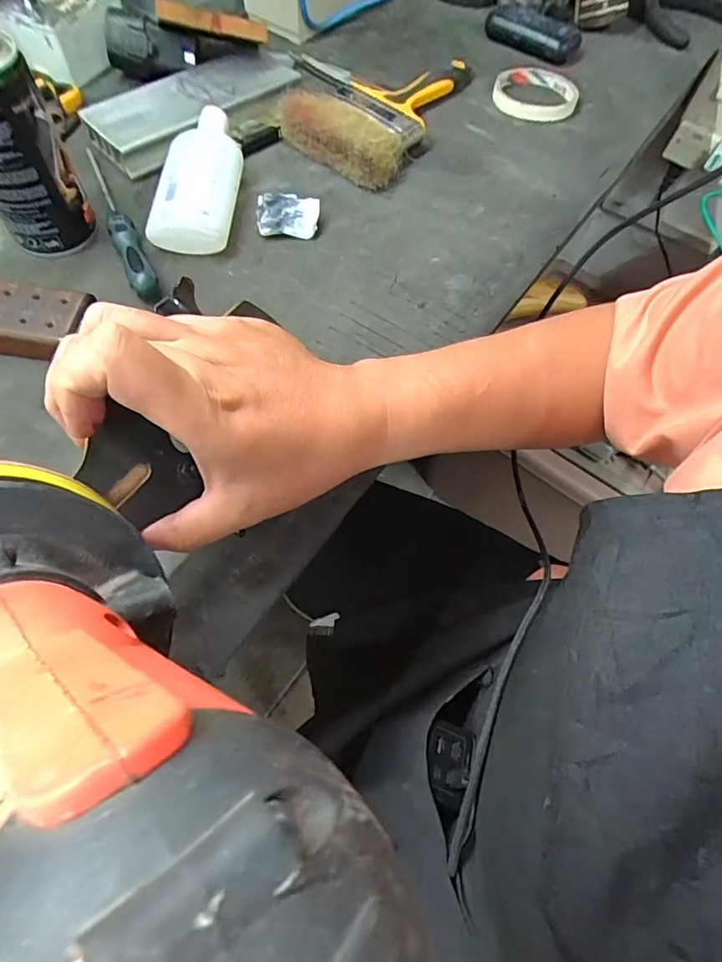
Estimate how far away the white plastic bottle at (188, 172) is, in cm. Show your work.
Opposite edges: (217, 106), (180, 254)
Physical size across the line of sight ≈ 12.9 cm
Size in pixels = √((217 - 180)² + (254 - 106)²) = 153 px
Focal length ≈ 500 px
Depth = focal length · physical size / size in pixels = 500 · 12.9 / 153 = 42.2 cm
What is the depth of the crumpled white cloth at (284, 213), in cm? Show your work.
Opposite edges: (255, 215), (320, 215)
Physical size across the line of sight ≈ 5.5 cm
Size in pixels = 320 - 255 = 65 px
Depth = focal length · physical size / size in pixels = 500 · 5.5 / 65 = 42.3 cm
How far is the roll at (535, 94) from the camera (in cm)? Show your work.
Opposite edges: (493, 86), (578, 104)
Physical size across the line of sight ≈ 9.1 cm
Size in pixels = √((578 - 493)² + (104 - 86)²) = 87 px
Depth = focal length · physical size / size in pixels = 500 · 9.1 / 87 = 52.3 cm
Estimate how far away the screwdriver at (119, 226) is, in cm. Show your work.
Opposite edges: (88, 147), (154, 306)
Physical size across the line of sight ≈ 14.1 cm
Size in pixels = √((154 - 88)² + (306 - 147)²) = 172 px
Depth = focal length · physical size / size in pixels = 500 · 14.1 / 172 = 41.0 cm
